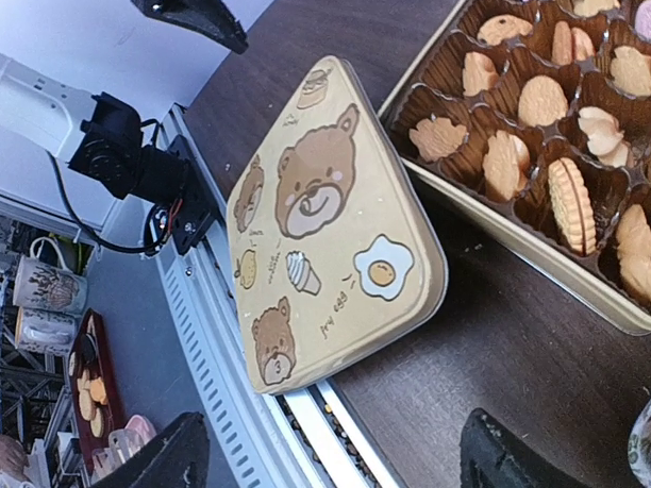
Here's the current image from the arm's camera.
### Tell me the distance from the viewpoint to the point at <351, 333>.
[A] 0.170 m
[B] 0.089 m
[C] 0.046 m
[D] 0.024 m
A

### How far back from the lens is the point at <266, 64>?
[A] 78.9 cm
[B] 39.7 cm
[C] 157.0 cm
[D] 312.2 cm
B

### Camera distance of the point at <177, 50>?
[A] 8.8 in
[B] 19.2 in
B

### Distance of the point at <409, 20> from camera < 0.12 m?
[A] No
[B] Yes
A

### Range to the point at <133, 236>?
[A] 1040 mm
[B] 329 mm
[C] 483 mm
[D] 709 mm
C

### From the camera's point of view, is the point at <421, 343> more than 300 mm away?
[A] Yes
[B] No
B

